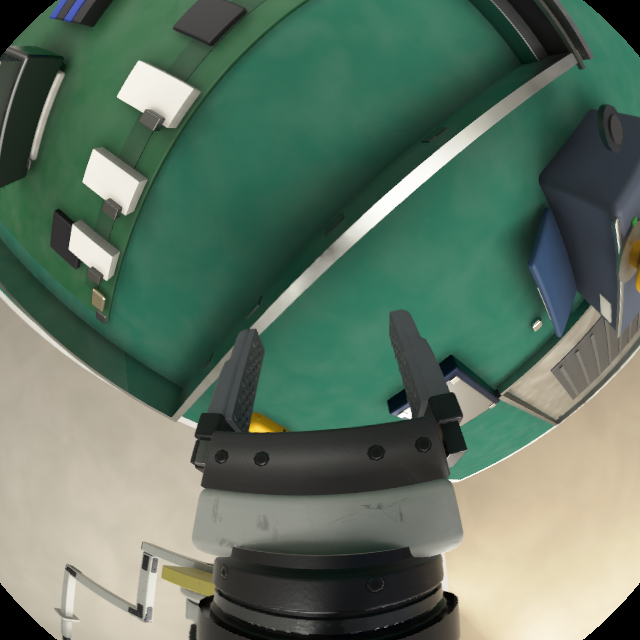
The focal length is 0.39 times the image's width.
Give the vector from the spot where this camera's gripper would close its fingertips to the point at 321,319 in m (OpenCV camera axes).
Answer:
(-0.001, -0.007, 0.083)

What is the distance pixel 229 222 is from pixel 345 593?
191mm

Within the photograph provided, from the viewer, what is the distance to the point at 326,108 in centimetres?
11.3

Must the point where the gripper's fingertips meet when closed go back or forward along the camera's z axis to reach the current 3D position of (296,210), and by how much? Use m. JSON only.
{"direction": "forward", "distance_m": 0.026}

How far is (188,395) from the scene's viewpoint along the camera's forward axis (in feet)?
0.722

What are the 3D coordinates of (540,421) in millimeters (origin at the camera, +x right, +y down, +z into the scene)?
(549, 253, 413)

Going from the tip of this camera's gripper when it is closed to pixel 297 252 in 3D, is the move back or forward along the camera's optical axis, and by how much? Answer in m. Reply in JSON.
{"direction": "forward", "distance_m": 0.045}

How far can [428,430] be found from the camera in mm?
60

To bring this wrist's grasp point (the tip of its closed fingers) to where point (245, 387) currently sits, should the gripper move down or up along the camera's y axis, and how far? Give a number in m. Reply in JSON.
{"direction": "down", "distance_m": 0.023}

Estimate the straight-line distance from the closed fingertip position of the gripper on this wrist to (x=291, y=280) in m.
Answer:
0.038

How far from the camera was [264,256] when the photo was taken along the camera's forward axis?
0.580 ft

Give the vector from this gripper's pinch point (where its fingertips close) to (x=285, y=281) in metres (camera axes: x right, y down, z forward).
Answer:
(-0.024, -0.030, 0.024)

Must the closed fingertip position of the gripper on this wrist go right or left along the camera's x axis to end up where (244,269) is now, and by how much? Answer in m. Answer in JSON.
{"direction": "left", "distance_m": 0.060}

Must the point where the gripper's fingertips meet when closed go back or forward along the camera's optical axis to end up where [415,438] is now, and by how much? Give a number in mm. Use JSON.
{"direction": "back", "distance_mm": 71}

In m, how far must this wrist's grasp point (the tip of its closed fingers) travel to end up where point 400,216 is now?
0.099

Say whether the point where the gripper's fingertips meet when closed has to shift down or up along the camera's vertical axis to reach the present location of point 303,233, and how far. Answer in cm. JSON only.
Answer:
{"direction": "up", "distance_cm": 6.6}

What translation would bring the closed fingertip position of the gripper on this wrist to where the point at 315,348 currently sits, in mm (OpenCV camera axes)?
(-6, 21, 104)

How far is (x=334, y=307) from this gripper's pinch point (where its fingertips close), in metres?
0.078

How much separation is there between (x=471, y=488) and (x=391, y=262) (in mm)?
1407

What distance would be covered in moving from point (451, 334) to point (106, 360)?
0.385 m
